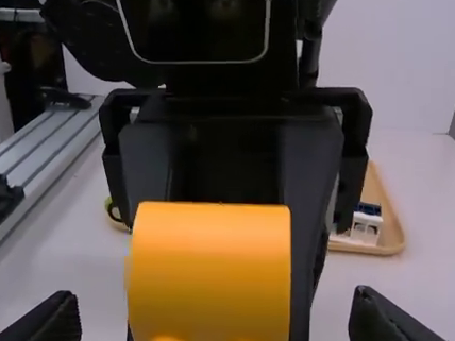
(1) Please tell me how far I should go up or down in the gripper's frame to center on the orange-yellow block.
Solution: The end-effector-frame vertical offset from the gripper line to the orange-yellow block comes out to 0.6 inches up.
